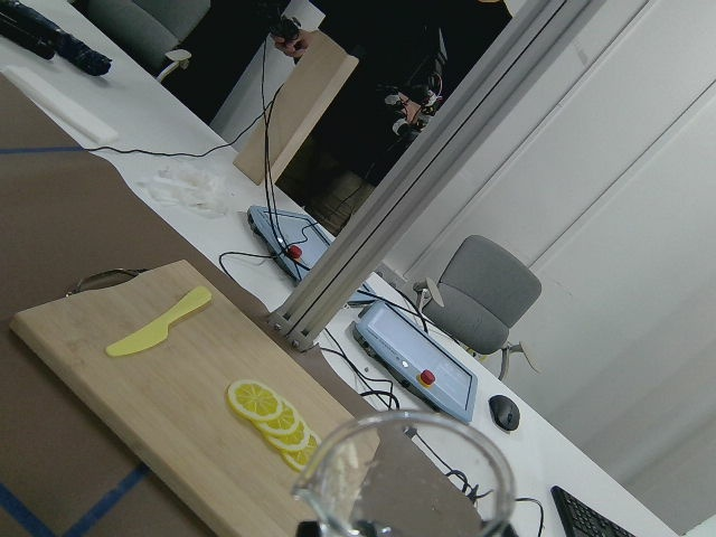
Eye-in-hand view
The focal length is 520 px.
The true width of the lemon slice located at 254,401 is 5.7 cm.
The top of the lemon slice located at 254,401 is 4.8 cm above the work surface.
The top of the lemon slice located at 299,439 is 4.7 cm above the work surface.
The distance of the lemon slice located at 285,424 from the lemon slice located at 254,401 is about 4.0 cm.
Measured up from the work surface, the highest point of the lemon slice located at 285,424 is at 4.9 cm.
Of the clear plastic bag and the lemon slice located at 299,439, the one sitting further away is the clear plastic bag.
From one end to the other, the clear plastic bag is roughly 15.3 cm.
